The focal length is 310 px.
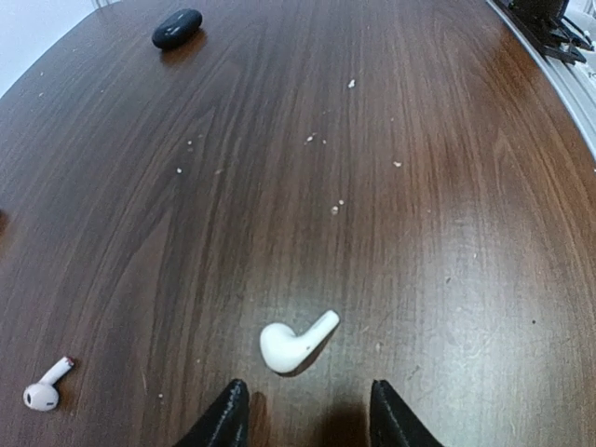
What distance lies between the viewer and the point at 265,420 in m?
0.101

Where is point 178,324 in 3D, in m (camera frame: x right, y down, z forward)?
(-0.054, 0.039, 0.122)

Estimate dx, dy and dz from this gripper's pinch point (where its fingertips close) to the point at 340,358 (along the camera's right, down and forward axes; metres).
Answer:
(0.012, -0.006, 0.018)

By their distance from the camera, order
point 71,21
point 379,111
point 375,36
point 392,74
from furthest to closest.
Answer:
point 71,21
point 375,36
point 392,74
point 379,111

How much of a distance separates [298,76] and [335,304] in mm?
160

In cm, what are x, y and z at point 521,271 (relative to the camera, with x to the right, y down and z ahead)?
(10.0, 1.8, 12.2)

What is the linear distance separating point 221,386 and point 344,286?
0.063 m

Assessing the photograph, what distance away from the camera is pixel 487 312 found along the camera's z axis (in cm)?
11.5

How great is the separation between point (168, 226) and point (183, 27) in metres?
0.219

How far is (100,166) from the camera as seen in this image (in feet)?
0.572

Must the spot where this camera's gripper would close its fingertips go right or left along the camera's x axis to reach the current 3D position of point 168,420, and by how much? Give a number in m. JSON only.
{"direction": "left", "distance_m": 0.056}

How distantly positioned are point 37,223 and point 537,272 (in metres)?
0.292

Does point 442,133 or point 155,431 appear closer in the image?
point 155,431

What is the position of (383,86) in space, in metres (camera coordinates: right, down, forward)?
(0.052, -0.099, 0.191)

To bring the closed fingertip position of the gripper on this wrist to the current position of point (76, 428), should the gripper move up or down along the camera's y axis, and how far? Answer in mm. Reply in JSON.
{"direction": "down", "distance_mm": 36}

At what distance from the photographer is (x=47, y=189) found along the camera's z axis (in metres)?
0.170

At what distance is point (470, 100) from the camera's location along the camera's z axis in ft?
0.599

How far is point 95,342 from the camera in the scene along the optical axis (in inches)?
4.64

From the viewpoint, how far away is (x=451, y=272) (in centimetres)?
12.5

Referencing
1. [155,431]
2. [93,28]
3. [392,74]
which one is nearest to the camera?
[155,431]

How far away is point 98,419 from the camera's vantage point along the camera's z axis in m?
0.100

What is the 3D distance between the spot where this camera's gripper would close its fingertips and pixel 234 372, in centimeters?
3.4

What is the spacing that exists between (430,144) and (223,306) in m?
0.137

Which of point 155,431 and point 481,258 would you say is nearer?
point 155,431

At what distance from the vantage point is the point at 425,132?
167mm

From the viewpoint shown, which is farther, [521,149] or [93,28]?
[93,28]

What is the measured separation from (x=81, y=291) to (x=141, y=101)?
154 millimetres
